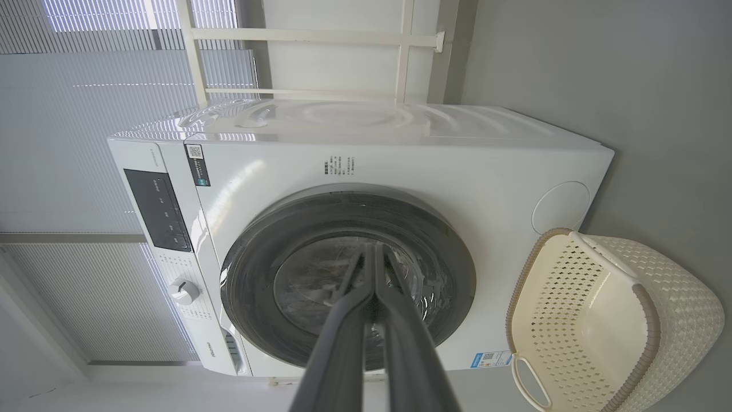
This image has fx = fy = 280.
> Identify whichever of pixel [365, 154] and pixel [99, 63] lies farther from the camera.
pixel [99, 63]
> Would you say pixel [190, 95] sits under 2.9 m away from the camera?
Yes.
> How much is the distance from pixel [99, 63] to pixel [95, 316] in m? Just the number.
1.683
